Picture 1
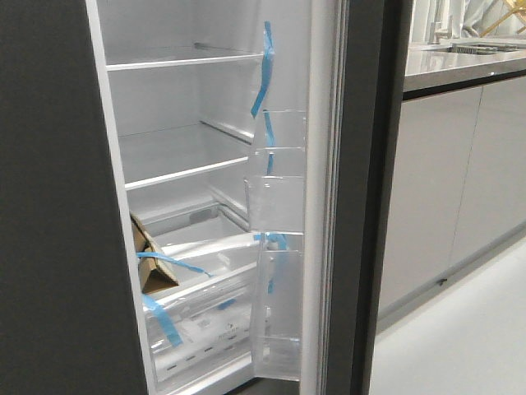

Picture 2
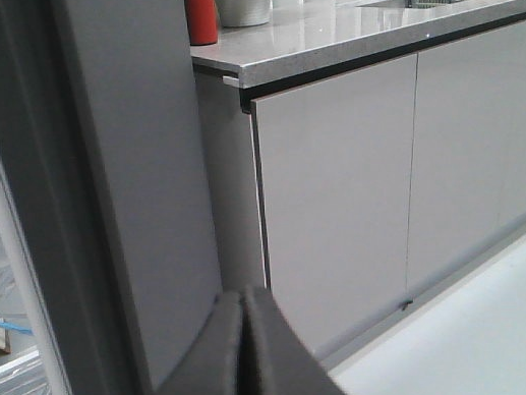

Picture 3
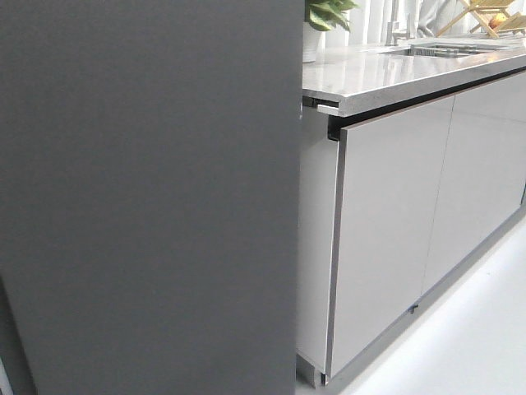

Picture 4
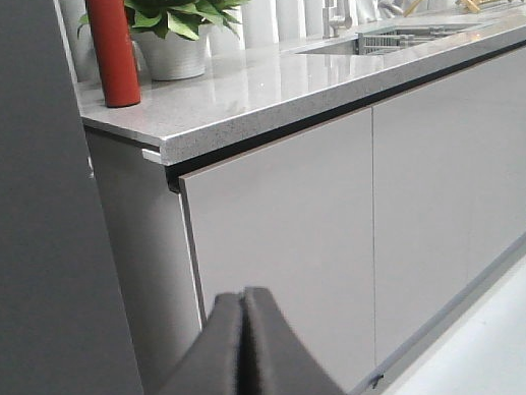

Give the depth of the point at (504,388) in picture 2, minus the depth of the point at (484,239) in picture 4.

-21.0 inches.

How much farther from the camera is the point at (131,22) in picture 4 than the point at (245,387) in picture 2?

39.9 inches.

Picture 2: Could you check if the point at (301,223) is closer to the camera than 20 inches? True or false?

False.

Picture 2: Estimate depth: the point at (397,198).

50.5 inches.

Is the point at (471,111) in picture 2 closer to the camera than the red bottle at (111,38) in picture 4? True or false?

False.

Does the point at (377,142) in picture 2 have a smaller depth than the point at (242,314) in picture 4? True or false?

False.

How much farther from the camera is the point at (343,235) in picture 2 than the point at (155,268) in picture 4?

11.6 inches.

